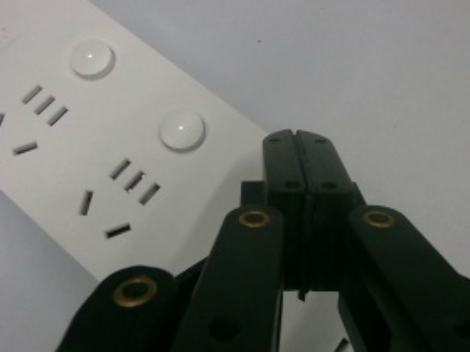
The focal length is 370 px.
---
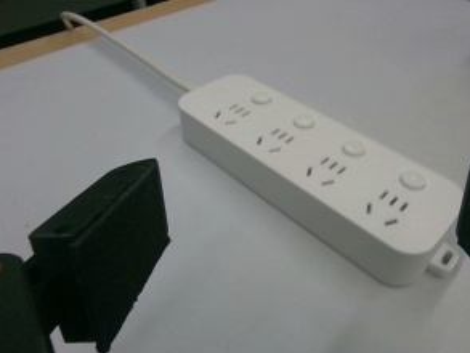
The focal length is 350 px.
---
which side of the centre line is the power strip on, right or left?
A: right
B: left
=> A
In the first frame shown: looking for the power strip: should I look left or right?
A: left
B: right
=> A
